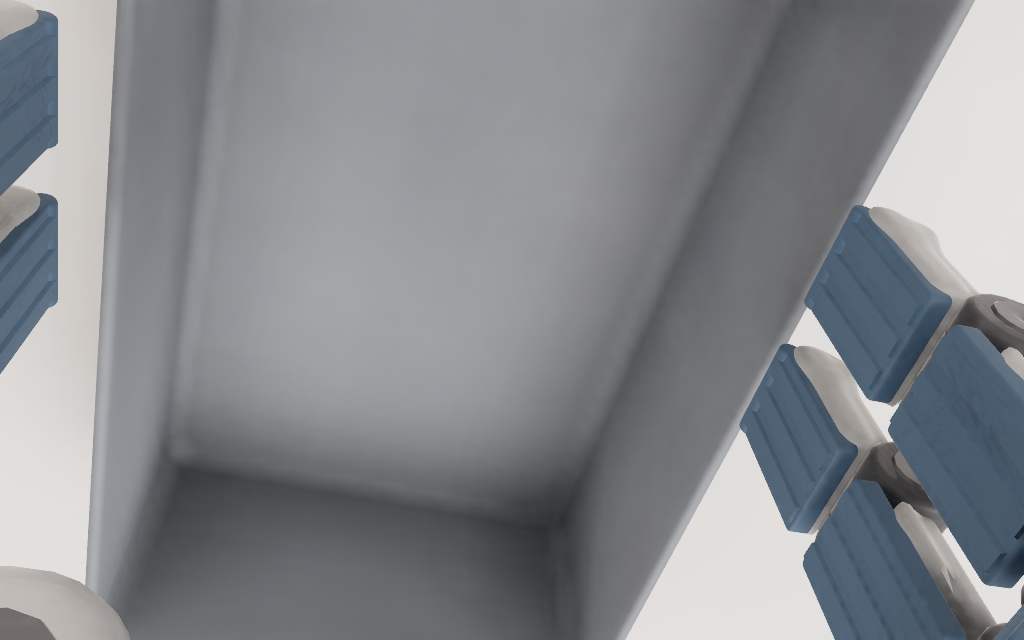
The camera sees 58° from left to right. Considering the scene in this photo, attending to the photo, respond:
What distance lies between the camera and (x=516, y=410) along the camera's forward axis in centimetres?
27.4

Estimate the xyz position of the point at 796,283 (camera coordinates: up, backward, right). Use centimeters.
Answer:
(0.7, -17.8, 5.5)

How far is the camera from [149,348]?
8.32 inches

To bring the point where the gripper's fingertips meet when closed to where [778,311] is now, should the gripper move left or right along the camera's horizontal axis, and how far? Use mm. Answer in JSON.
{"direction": "right", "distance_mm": 63}

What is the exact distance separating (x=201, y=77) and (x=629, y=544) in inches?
6.00

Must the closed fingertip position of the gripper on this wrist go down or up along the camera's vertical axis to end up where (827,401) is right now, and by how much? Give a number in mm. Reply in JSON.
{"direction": "down", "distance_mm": 24}

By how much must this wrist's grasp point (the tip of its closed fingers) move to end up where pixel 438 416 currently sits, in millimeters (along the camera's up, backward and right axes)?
(-40, -126, -12)

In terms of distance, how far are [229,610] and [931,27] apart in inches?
8.19

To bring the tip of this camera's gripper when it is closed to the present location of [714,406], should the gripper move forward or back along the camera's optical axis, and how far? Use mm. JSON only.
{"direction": "forward", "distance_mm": 55}

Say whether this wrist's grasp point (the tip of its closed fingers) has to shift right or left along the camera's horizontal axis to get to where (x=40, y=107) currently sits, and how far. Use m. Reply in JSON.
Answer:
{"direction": "left", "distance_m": 0.054}

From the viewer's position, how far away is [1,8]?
0.117 m

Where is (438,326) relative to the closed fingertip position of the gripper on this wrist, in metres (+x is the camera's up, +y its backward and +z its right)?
(-0.013, -0.108, -0.011)

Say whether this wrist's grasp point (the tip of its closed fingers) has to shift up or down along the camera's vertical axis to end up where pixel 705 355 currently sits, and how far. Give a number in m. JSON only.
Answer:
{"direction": "down", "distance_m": 0.019}

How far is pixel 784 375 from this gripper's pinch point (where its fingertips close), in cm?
6.1

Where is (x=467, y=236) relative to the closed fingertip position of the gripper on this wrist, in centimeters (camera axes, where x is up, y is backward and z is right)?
(1.1, -9.3, -0.2)

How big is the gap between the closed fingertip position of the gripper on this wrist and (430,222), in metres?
0.092

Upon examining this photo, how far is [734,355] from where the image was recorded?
7.81 inches

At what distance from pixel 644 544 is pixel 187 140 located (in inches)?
5.63

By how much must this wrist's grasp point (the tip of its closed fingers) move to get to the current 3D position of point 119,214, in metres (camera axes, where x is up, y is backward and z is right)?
(0.007, -0.011, -0.059)

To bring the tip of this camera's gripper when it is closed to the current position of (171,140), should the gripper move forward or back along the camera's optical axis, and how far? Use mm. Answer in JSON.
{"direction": "forward", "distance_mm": 39}
